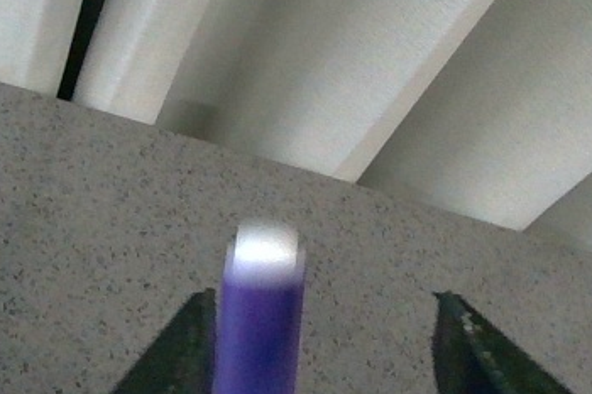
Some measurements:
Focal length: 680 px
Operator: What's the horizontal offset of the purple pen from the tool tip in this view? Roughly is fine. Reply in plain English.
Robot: The side-to-side move that centers the gripper on the purple pen is 9 millimeters left.
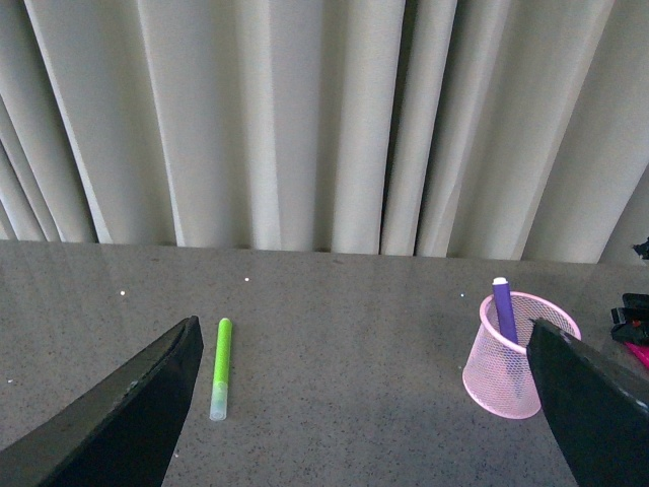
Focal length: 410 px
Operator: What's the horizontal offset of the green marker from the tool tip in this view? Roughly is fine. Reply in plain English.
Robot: The side-to-side move that centers the gripper on the green marker is 119 millimeters left.
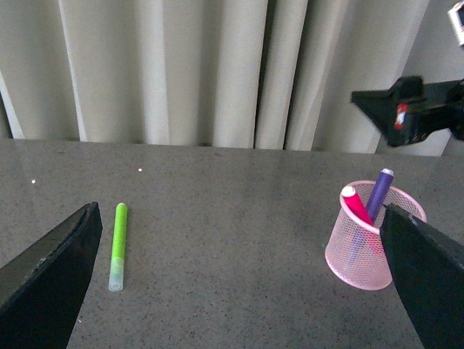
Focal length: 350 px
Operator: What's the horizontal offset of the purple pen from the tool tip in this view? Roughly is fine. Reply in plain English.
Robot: The side-to-side move that centers the gripper on the purple pen is 184 millimeters right.
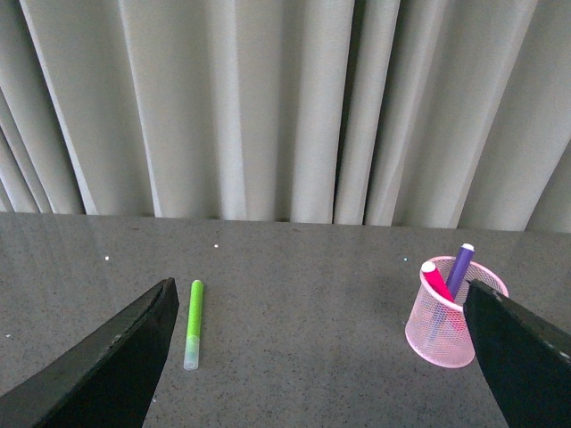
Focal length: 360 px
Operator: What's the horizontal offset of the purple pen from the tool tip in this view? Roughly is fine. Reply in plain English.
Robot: The side-to-side move that centers the gripper on the purple pen is 183 millimeters right.
